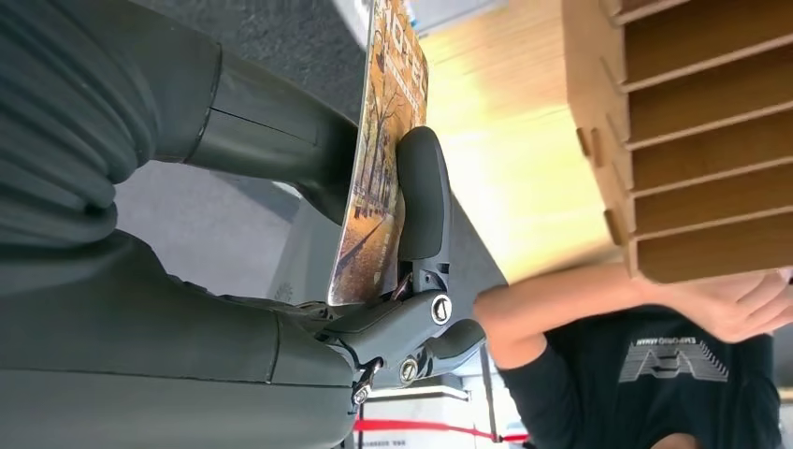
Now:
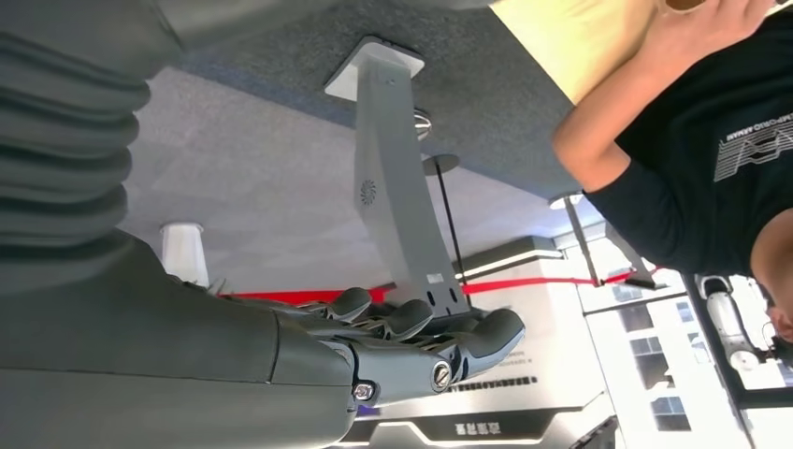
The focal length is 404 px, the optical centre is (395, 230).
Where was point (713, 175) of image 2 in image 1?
[619, 375]
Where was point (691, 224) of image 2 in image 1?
[594, 424]
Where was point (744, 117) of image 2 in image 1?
[653, 327]
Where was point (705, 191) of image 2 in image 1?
[610, 392]
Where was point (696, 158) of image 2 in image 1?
[605, 356]
